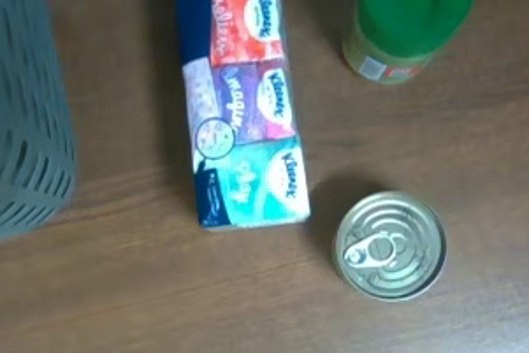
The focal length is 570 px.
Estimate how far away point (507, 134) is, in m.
0.421
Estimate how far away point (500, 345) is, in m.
0.418
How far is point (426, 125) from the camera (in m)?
0.425
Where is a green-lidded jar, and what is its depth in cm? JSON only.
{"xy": [412, 11], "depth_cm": 34.7}
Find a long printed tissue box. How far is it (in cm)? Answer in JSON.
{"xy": [243, 79], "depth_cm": 37.8}
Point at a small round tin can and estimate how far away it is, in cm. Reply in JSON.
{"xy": [385, 244], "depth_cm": 39.5}
